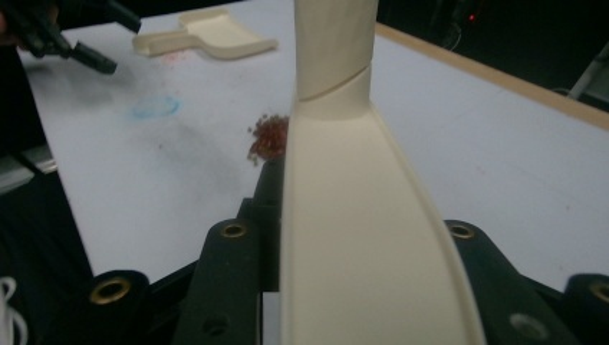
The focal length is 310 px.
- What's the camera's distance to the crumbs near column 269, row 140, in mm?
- ~313 mm
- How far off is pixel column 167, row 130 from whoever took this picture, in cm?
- ~32.2 cm
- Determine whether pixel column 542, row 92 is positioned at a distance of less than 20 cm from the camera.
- no
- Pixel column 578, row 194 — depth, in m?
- ~0.281 m
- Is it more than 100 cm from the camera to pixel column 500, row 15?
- yes
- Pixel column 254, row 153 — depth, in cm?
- ~30.0 cm
